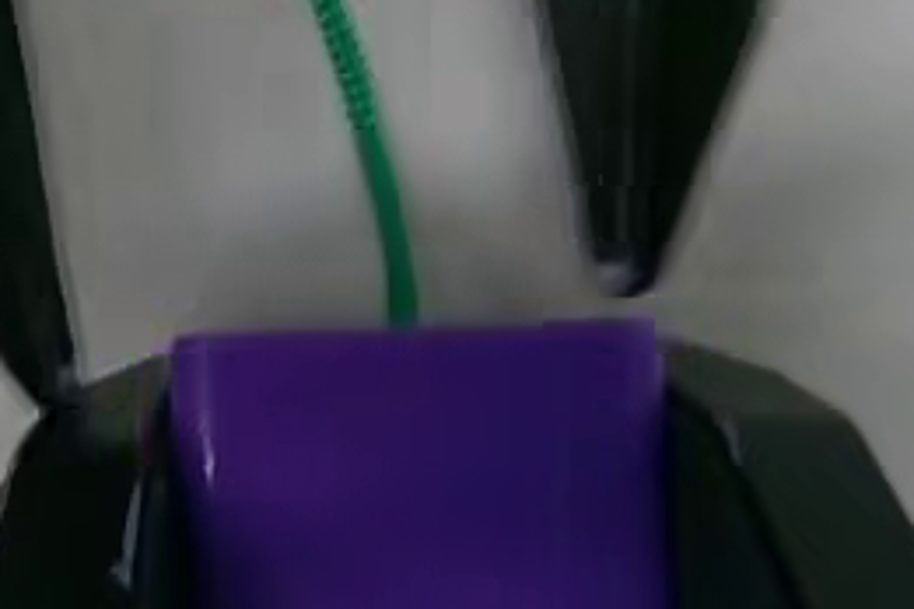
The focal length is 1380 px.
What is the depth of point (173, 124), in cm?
10.6
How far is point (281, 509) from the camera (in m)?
0.077
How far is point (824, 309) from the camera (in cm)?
10.1
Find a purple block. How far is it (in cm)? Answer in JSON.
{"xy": [428, 509], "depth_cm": 7.6}
